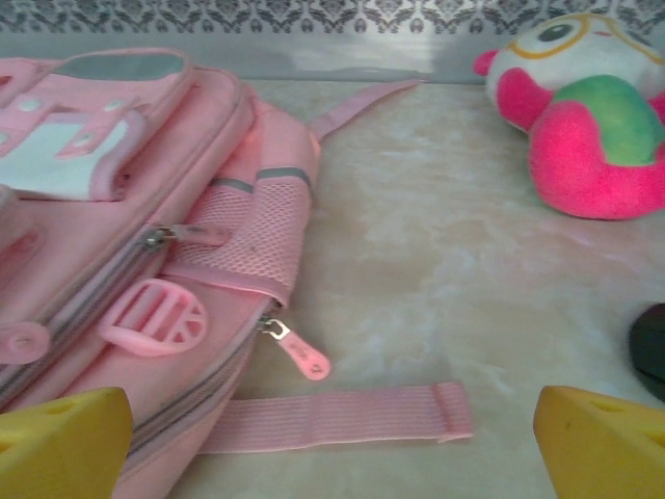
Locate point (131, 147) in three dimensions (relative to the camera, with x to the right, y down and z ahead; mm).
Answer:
(-110, -55, 218)

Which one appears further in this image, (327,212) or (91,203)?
(327,212)

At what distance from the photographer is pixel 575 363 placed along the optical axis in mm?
189

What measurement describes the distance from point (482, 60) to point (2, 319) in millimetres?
392

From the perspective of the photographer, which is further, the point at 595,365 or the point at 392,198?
the point at 392,198

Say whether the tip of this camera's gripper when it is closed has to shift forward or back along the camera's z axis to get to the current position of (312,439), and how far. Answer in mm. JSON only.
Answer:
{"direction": "forward", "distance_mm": 84}

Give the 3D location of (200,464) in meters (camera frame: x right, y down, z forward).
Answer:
(-0.059, 0.094, 0.176)

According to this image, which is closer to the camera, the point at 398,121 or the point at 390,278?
the point at 390,278

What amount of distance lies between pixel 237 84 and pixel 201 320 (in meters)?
0.200

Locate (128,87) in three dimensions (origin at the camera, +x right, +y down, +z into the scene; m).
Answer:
(-0.138, -0.108, 0.270)

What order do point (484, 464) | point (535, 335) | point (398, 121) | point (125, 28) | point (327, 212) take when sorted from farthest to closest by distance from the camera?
1. point (125, 28)
2. point (398, 121)
3. point (327, 212)
4. point (535, 335)
5. point (484, 464)

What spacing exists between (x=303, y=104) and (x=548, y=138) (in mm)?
246

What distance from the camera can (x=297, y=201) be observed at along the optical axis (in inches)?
9.52

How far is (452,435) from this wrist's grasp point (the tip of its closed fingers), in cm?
10.3

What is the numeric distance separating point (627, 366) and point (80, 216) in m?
0.268

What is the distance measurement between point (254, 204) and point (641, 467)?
0.210 m

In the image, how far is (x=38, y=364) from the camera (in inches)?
5.81

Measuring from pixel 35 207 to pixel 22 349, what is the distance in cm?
9.2

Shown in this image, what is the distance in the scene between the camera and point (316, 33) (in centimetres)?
45.5

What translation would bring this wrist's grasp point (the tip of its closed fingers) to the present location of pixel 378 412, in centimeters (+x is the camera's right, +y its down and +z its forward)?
(1.9, 3.8, 8.9)

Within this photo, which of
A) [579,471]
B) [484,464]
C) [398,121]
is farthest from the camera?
[398,121]

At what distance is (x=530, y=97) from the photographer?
0.284 m

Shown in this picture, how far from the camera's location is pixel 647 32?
38.6cm

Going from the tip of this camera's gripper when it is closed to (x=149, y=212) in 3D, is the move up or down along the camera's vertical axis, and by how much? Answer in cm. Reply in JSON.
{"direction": "up", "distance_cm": 5.4}

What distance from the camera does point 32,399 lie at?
14.5 centimetres

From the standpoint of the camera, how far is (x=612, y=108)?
0.786ft

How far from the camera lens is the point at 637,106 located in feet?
0.800
